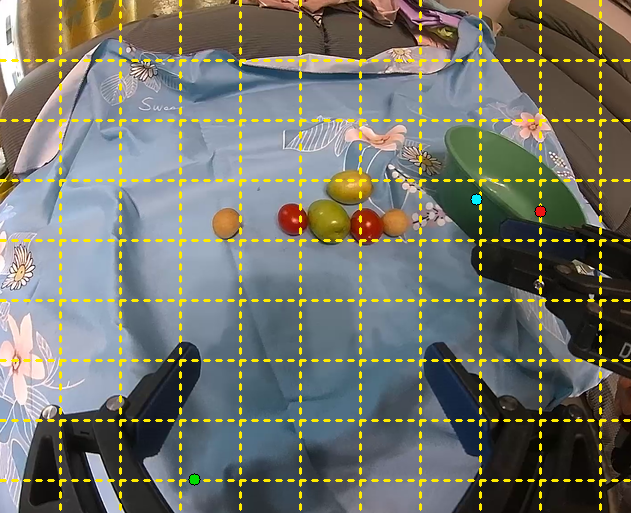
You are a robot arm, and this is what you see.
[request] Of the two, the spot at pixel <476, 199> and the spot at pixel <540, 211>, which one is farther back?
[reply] spot at pixel <540, 211>
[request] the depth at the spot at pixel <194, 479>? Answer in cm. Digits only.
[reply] 10.0
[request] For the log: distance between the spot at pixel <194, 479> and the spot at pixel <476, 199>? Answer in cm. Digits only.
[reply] 28.9
